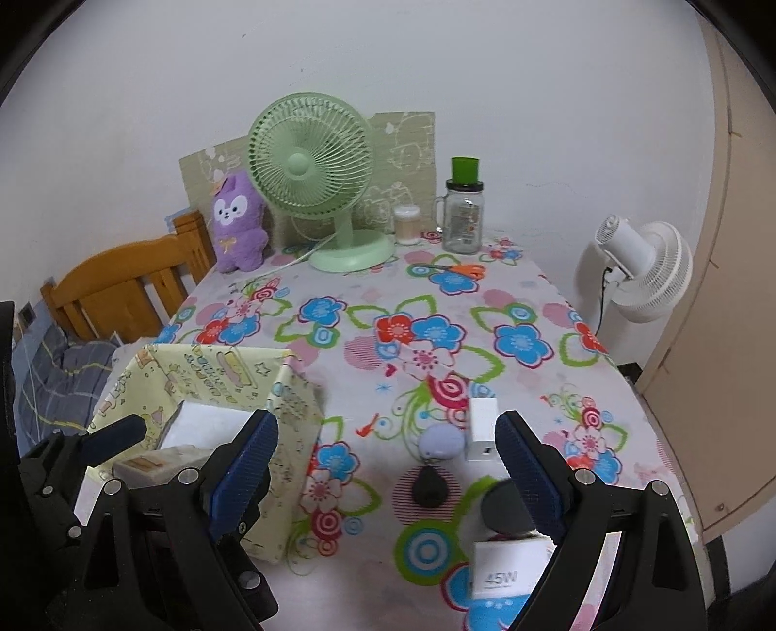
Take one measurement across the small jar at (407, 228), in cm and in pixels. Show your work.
Actual size ~ 8.6 cm
Endpoints: (406, 204), (409, 245)
Apparent size = sqrt((409 - 406)**2 + (245 - 204)**2) = 41 px
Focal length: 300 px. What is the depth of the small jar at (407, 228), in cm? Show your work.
Depth = focal length * actual size / apparent size = 300 * 8.6 / 41 = 62.9 cm
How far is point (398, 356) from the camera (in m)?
0.355
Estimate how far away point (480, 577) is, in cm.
14.3
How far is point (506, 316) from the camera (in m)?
0.398
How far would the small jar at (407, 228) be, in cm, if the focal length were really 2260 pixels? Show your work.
Depth = focal length * actual size / apparent size = 2260 * 8.6 / 41 = 474.0 cm
